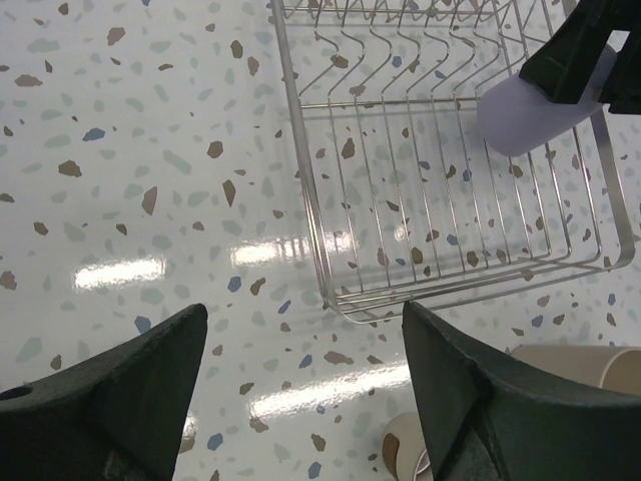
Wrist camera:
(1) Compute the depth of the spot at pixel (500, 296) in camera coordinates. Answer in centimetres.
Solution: 45.3
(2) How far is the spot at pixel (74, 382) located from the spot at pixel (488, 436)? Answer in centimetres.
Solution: 8.3
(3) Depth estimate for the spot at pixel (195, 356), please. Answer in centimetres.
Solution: 13.4
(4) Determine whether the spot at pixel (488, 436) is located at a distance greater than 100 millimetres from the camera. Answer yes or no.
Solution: No
